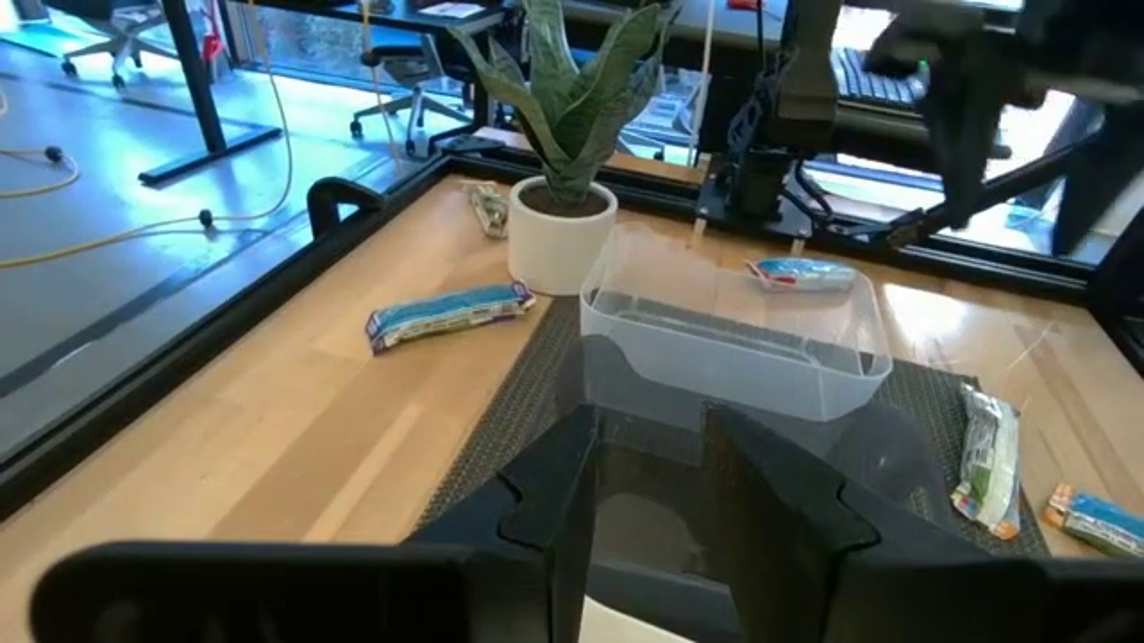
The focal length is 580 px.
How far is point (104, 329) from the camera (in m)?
1.694
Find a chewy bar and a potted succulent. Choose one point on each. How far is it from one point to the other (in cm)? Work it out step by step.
Chewy bar: at (467, 309), depth ≈ 46.2 cm
Potted succulent: at (574, 104), depth ≈ 42.5 cm
Gap in the image plane ≈ 17.3 cm
Depth gap = 46.2 - 42.5 = 3.7 cm
Distance = sqrt(gap in the image plane^2 + depth gap^2) = sqrt(17.3^2 + 3.7^2) = 17.7 cm
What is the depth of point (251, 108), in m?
3.211
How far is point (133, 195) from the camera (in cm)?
233.6
